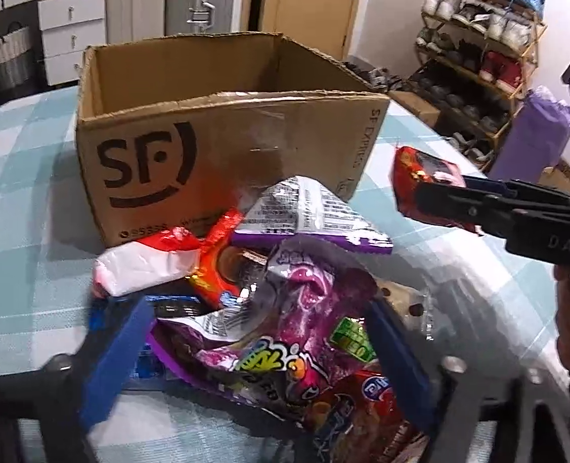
<question>Is pixel column 300, row 386 nearer to the point the photo was taken from than pixel column 24, row 291?
[a] No [b] Yes</question>
<answer>b</answer>
<question>Does the camera see pixel column 453, row 6 at a greater distance than pixel column 156, row 422?
[a] No [b] Yes</question>
<answer>b</answer>
<question>From this vantage point, how far off is pixel column 427, row 139?
[a] 0.431 m [b] 0.731 m</question>
<answer>a</answer>
<question>Quick one: depth of pixel column 16, row 85?
[a] 5.111 m [b] 0.490 m [c] 2.339 m [d] 1.071 m</question>
<answer>d</answer>
<question>How far is pixel column 453, row 6 from pixel column 300, row 386?
[a] 3.436 m [b] 1.842 m [c] 6.409 m</question>
<answer>b</answer>
<question>How far is pixel column 302, row 329 from where the picture was taken?
[a] 0.121 m [b] 0.359 m [c] 0.070 m [d] 0.209 m</question>
<answer>a</answer>
